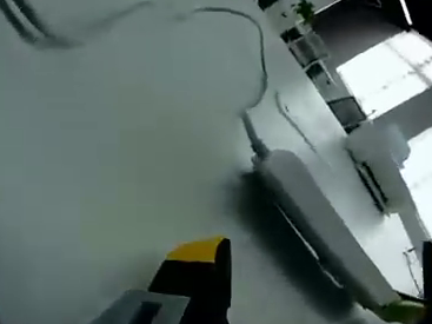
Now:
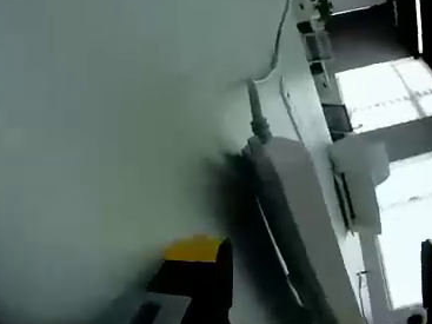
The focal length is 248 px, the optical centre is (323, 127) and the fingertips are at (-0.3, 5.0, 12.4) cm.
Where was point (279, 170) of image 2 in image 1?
[282, 179]
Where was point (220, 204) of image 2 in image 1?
[243, 213]
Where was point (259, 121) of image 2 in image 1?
[255, 143]
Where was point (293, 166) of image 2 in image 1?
[293, 174]
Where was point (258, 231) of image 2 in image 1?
[285, 230]
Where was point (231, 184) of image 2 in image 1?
[251, 196]
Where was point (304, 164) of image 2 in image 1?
[301, 170]
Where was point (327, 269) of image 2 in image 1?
[348, 254]
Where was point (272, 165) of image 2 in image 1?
[274, 176]
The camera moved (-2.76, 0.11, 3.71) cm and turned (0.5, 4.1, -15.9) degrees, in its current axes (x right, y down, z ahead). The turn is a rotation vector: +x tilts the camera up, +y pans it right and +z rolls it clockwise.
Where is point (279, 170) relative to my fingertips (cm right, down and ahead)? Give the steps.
Same point in image 1: (282, 179)
Lens distortion: small
Corrected for the turn = (282, 179) rotated by (-0.5, -4.1, 15.9) degrees = (250, 166)
Parallax in x = 250 - 279 = -29 px
Pixels from centre = 250 - 323 = -73 px
Depth = (focal length * move right - pixels from centre * move ahead) / parallax = (248 * (-2.76) - (-73) * 3.71) / (-29) = (-684.48 - (-270.83)) / (-29) = -413.65 / (-29) = 14.3 cm
Right of the camera = (x - centre x) * depth / focal length = (279 - 323) * 14.3 / 248 = -2.5 cm
Down from the camera = (y - centre y) * depth / focal length = (170 - 127) * 14.3 / 248 = 2.5 cm
Offset = (right, down, depth) - fingertips = (-2.5, 2.5, 14.3) - (-0.3, 5.0, 12.4) = (-2.2, -2.5, 1.9) cm
Between the fingers? no
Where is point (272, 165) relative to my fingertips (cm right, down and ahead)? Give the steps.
Same point in image 1: (274, 176)
Lens distortion: small
Corrected for the turn = (274, 176) rotated by (-0.5, -4.1, 15.9) degrees = (243, 161)
Parallax in x = 243 - 272 = -29 px
Pixels from centre = 243 - 323 = -80 px
Depth = (focal length * move right - pixels from centre * move ahead) / parallax = (248 * (-2.76) - (-80) * 3.71) / (-29) = (-684.48 - (-296.8)) / (-29) = -387.68 / (-29) = 13.4 cm
Right of the camera = (x - centre x) * depth / focal length = (272 - 323) * 13.4 / 248 = -2.8 cm
Down from the camera = (y - centre y) * depth / focal length = (165 - 127) * 13.4 / 248 = 2.1 cm
Offset = (right, down, depth) - fingertips = (-2.8, 2.1, 13.4) - (-0.3, 5.0, 12.4) = (-2.5, -2.9, 1.0) cm
Between the fingers? no
